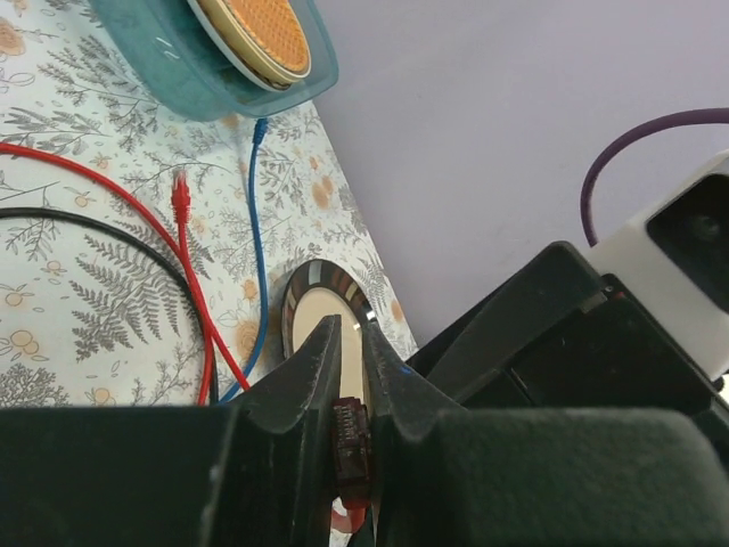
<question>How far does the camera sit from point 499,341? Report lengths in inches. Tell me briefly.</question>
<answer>Point 499,341 appears at a camera distance of 5.9in.</answer>
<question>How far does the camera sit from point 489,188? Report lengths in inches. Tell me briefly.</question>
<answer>Point 489,188 appears at a camera distance of 27.8in.</answer>
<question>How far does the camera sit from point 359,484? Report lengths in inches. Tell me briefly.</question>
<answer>Point 359,484 appears at a camera distance of 4.1in.</answer>
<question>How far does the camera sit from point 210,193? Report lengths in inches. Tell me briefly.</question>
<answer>Point 210,193 appears at a camera distance of 17.4in.</answer>
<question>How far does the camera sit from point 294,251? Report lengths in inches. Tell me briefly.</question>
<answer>Point 294,251 appears at a camera distance of 21.3in.</answer>
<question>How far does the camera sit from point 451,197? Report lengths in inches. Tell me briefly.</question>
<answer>Point 451,197 appears at a camera distance of 28.8in.</answer>
